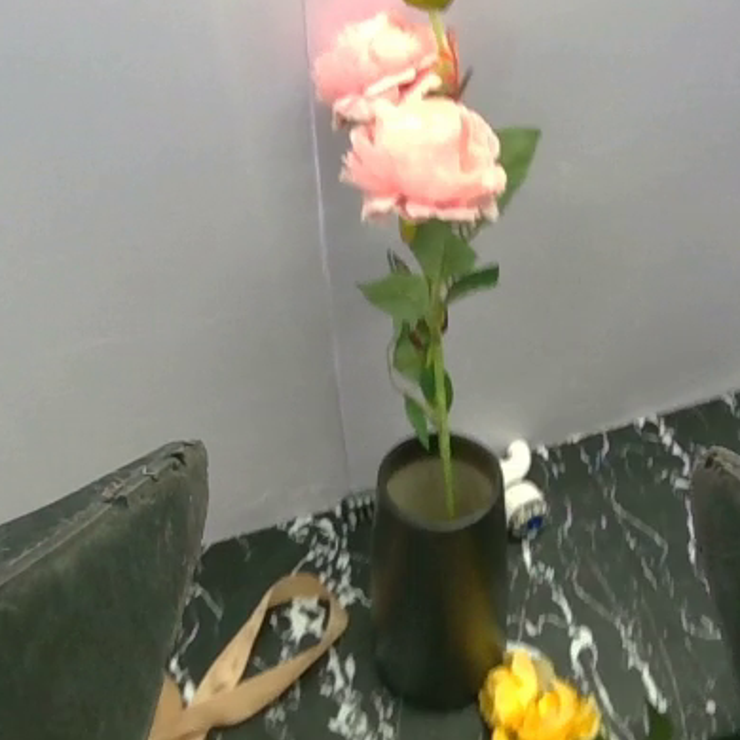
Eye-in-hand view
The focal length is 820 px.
1. the depth at the tan ribbon at [230, 699], in cm? Reply in plain English.
Its depth is about 58.1 cm.
2. Can you estimate how wide the vase at [437, 564] actually is, in cm? Reply in plain English.
Just about 8.3 cm.
3. What distance is the vase at [437, 564] from the camera at, in cm? Reply in plain English.
46.2 cm or so.
